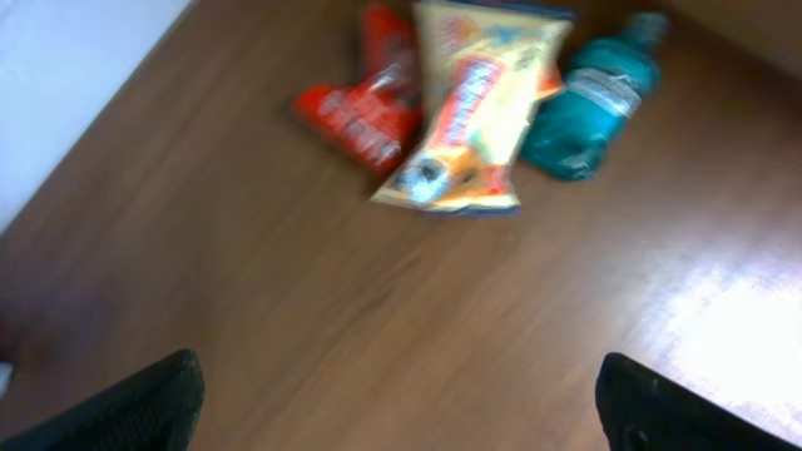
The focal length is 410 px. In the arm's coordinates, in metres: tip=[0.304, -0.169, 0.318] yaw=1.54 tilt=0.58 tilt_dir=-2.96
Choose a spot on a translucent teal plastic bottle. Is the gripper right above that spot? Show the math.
Translucent teal plastic bottle: at (614, 73)
Where the gripper would land: (442, 301)
Offset right in the picture ≈ 0.167 m
Offset up in the picture ≈ 0.217 m
Picture right, in the arm's axes = (cos(yaw), sin(yaw)) = (cos(1.54), sin(1.54)) = (0.031, 1.000)
Picture up, in the arm's axes = (-sin(yaw), cos(yaw)) = (-1.000, 0.031)
Move = offset right * picture right + offset up * picture up = 0.167 * (0.031, 1.000) + 0.217 * (-1.000, 0.031) = (-0.212, 0.174) m
Target = tip + move = (0.304, -0.169) + (-0.212, 0.174) = (0.092, 0.005) m
Length of the move = sqrt((-0.212)^2 + 0.174^2) = 0.274 m
Lined up (within 0.02 m)? 0.274 >= 0.02, so no
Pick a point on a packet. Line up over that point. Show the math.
Packet: at (491, 43)
Where the gripper would land: (442, 301)
Offset right in the picture ≈ 0.051 m
Offset up in the picture ≈ 0.239 m
Picture right, in the arm's axes = (cos(yaw), sin(yaw)) = (cos(1.54), sin(1.54)) = (0.031, 1.000)
Picture up, in the arm's axes = (-sin(yaw), cos(yaw)) = (-1.000, 0.031)
Move = offset right * picture right + offset up * picture up = 0.051 * (0.031, 1.000) + 0.239 * (-1.000, 0.031) = (-0.237, 0.058) m
Target = tip + move = (0.304, -0.169) + (-0.237, 0.058) = (0.067, -0.111) m
Length of the move = sqrt((-0.237)^2 + 0.058^2) = 0.244 m
Lined up to begin with (within 0.02 m)? 0.244 >= 0.02, so no
